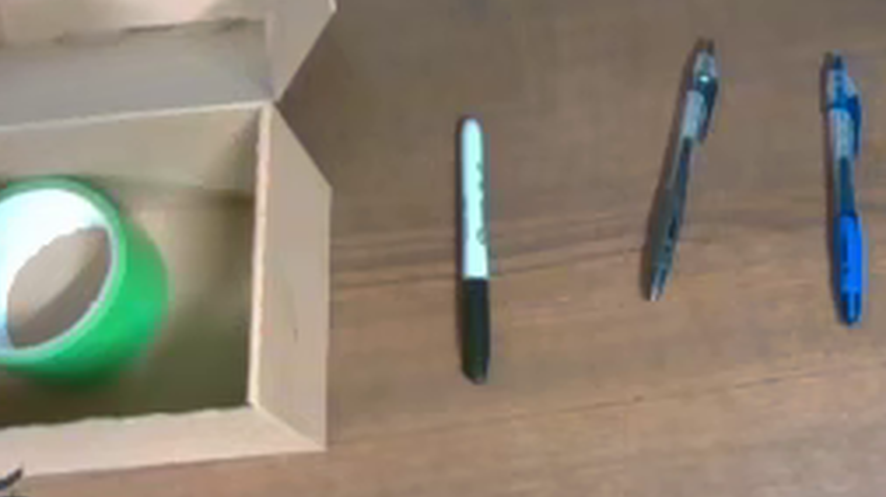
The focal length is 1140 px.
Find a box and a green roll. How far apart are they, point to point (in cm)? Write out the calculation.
Box: at (99, 71), depth ≈ 54.5 cm
Green roll: at (43, 211), depth ≈ 54.4 cm
Offset across the image ≈ 7.2 cm
Depth offset = 54.5 - 54.4 = 0.1 cm
Distance = √(offset across the image² + depth offset²) = √(7.2² + 0.1²) = 7.2 cm
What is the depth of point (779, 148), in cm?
58.3
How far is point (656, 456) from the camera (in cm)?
52.3
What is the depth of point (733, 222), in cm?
56.7
